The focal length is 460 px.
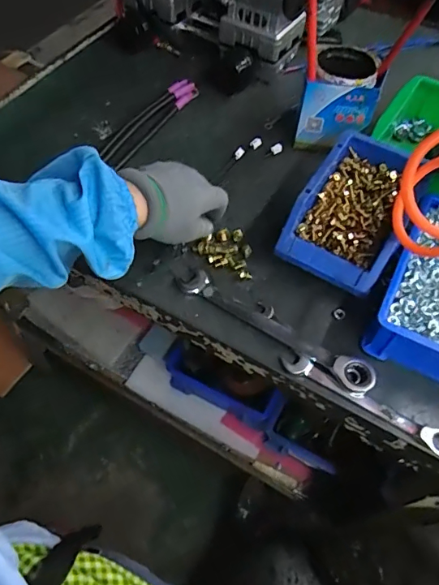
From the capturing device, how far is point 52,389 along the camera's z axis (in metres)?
1.145

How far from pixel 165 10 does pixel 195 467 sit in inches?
36.94

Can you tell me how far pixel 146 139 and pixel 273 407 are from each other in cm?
47.1

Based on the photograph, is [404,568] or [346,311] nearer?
[346,311]

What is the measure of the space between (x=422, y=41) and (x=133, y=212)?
0.712 metres

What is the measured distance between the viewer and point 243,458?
82.3 cm

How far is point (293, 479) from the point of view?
2.635 ft

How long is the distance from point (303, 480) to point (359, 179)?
522 mm

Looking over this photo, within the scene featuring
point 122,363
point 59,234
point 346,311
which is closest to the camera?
point 59,234

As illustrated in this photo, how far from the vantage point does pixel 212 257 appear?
0.537 metres

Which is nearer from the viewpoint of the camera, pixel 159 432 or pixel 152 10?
pixel 152 10

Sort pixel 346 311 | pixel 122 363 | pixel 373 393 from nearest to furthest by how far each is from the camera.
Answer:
pixel 373 393 < pixel 346 311 < pixel 122 363

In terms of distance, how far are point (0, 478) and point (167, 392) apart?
586 mm

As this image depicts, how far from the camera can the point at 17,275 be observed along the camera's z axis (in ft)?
1.188

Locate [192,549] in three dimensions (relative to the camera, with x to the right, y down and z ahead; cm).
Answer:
(-6.1, 58.2, 104.3)

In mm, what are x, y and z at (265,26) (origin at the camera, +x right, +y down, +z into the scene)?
(67, -387, 669)

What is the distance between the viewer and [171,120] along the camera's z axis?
2.237ft

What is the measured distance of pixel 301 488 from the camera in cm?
79.8

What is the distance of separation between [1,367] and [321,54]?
0.966 meters

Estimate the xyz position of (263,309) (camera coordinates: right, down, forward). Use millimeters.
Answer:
(48, 19, 507)

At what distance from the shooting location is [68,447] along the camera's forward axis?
1158 mm

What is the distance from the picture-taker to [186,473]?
109.8 cm

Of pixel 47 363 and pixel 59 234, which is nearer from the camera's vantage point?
pixel 59 234
